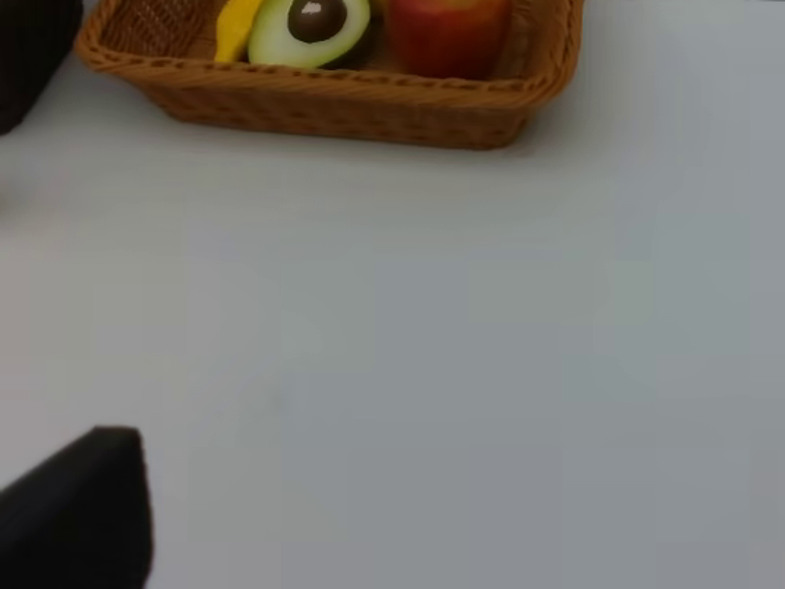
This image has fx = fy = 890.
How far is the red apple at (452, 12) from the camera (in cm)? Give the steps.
Physical size ~ 7.7 cm
Opposite edges: (385, 12), (510, 12)
Size in the image = 510 - 385 = 125 px
Distance = focal length * physical size / size in the image = 890 * 7.7 / 125 = 54.8 cm
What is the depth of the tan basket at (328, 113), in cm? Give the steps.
Physical size ~ 29.6 cm
Opposite edges: (93, 10), (580, 38)
Size in the image = sqrt((580 - 93)**2 + (38 - 10)**2) = 488 px
Distance = focal length * physical size / size in the image = 890 * 29.6 / 488 = 54.0 cm
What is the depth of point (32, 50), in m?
0.573
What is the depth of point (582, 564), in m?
0.387
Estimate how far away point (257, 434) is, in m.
0.427
